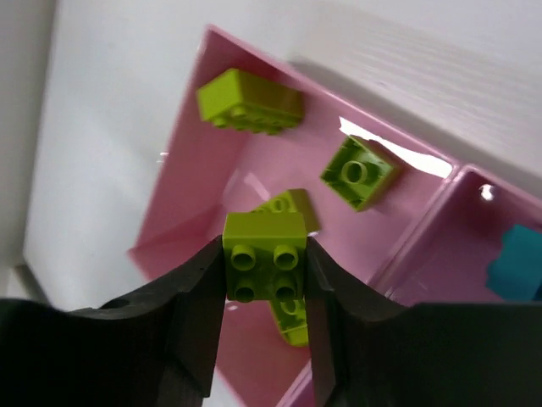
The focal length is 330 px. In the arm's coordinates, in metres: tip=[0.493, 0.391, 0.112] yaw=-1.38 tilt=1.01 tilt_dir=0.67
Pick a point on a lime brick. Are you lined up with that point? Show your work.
Lime brick: pixel (241, 101)
Going straight down, the gripper lands at: (344, 229)
Offset right in the image ≈ -0.029 m
Offset up in the image ≈ 0.071 m
Image right, in the arm's axes = (cos(yaw), sin(yaw)) = (cos(-1.38), sin(-1.38)) = (0.190, -0.982)
Image up, in the arm's axes = (-sin(yaw), cos(yaw)) = (0.982, 0.190)
Move = offset right · image right + offset up · image up = -0.029 · (0.190, -0.982) + 0.071 · (0.982, 0.190) = (0.064, 0.042) m
New position = tip + move = (0.493, 0.391) + (0.064, 0.042) = (0.557, 0.433) m
Distance to move = √(0.064² + 0.042²) = 0.077 m
Lined up (within 0.02 m)? 0.077 ≥ 0.02, so no
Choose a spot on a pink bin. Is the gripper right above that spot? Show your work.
Pink bin: pixel (428, 231)
Going straight down, the gripper lands at: (344, 229)
Offset right in the image ≈ 0.063 m
Offset up in the image ≈ 0.007 m
Image right, in the arm's axes = (cos(yaw), sin(yaw)) = (cos(-1.38), sin(-1.38)) = (0.190, -0.982)
Image up, in the arm's axes = (-sin(yaw), cos(yaw)) = (0.982, 0.190)
Move = offset right · image right + offset up · image up = 0.063 · (0.190, -0.982) + 0.007 · (0.982, 0.190) = (0.019, -0.061) m
New position = tip + move = (0.493, 0.391) + (0.019, -0.061) = (0.512, 0.330) m
Distance to move = √(0.019² + (-0.061)²) = 0.064 m
Lined up (within 0.02 m)? 0.064 ≥ 0.02, so no
